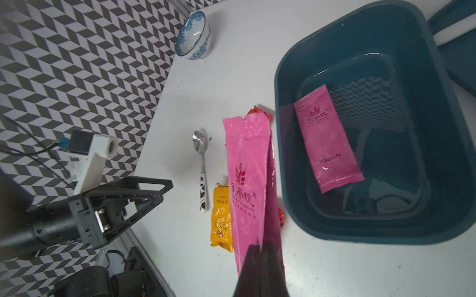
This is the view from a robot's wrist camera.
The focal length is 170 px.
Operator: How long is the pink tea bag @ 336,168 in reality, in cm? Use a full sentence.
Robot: Measured end to end, the pink tea bag @ 336,168 is approximately 13.2 centimetres.
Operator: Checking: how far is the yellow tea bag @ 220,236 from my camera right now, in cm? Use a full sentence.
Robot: As far as I can tell, the yellow tea bag @ 220,236 is 28.6 centimetres from the camera.
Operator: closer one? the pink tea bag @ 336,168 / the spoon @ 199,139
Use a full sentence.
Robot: The nearer to the camera, of the pink tea bag @ 336,168 and the spoon @ 199,139, is the pink tea bag.
